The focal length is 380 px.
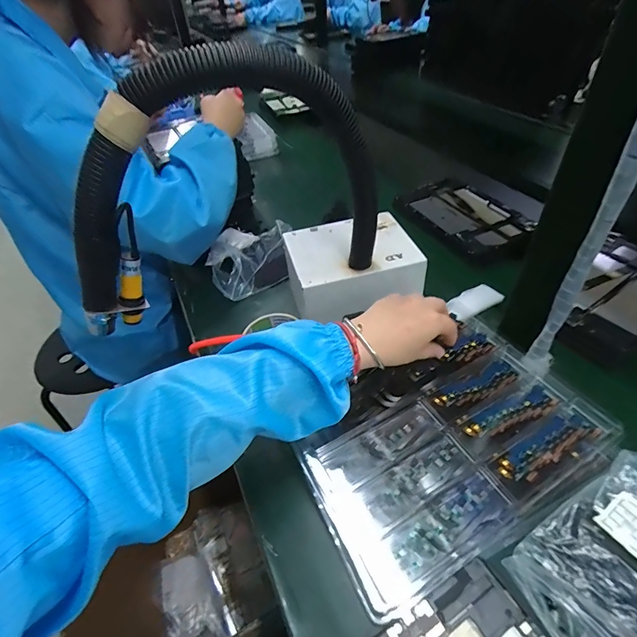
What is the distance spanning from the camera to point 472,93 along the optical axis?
168.6cm

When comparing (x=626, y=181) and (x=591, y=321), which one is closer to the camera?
(x=626, y=181)

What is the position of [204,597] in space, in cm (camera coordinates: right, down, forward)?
(-24.5, 59.9, 81.7)

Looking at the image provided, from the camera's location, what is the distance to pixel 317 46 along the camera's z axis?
2.248 m

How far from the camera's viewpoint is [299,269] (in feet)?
1.541

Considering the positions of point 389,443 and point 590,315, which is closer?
point 389,443

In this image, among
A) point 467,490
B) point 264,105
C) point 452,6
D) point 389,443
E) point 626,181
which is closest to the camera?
point 626,181

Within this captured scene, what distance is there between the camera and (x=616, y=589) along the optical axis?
0.290 meters

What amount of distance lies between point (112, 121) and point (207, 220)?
305 millimetres

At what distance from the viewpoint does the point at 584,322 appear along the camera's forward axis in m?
0.477

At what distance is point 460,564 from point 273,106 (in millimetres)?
1293

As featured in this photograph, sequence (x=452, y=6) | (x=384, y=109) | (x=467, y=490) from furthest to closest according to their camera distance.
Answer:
(x=384, y=109), (x=452, y=6), (x=467, y=490)

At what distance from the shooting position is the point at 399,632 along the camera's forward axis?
0.271 meters

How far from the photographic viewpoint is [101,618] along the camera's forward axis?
0.685 m

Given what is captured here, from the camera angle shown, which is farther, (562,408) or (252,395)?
(562,408)

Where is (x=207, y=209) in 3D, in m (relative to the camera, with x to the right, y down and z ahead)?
(-0.162, -0.159, 0.553)

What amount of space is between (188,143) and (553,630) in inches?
27.26

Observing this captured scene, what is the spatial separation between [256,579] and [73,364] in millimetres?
652

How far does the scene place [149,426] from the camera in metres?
0.274

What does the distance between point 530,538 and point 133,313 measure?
40.3cm

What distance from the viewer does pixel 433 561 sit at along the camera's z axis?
30.1cm

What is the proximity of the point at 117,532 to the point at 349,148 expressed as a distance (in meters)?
0.354

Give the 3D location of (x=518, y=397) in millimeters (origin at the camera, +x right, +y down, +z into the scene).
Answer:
(210, 82, 399)
